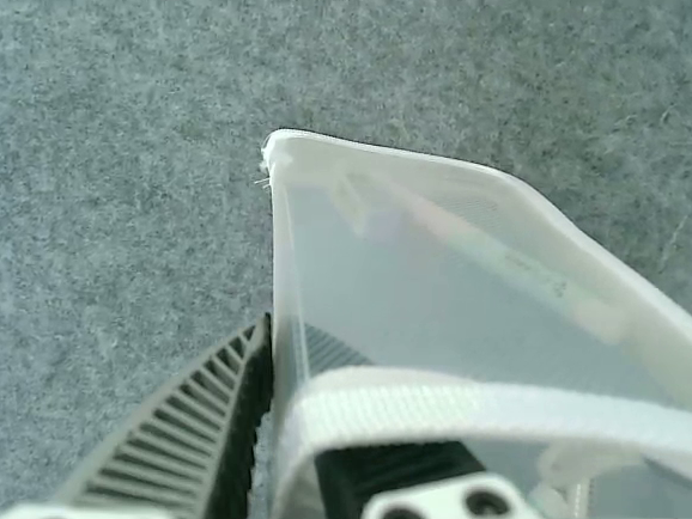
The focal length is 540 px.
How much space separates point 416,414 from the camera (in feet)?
0.27

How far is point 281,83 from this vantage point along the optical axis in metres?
0.27

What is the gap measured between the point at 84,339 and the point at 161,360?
3.7cm

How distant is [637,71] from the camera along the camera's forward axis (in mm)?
296

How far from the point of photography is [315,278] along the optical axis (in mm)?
265

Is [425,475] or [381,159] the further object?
[381,159]

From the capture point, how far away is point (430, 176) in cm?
27.9

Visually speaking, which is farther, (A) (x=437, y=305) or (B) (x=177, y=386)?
(A) (x=437, y=305)

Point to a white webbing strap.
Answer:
(487, 410)

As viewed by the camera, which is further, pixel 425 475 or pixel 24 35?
pixel 24 35

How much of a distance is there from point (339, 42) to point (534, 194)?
12.7 centimetres

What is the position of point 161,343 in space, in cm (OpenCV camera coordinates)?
(-9.0, 4.1, 26.1)

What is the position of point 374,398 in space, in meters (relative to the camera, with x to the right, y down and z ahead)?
(0.004, 0.022, 0.085)

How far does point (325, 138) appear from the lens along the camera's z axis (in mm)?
274

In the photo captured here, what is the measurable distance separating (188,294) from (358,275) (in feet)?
0.28

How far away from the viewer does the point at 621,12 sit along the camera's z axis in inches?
11.67

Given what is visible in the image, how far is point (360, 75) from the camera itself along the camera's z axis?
27.7cm
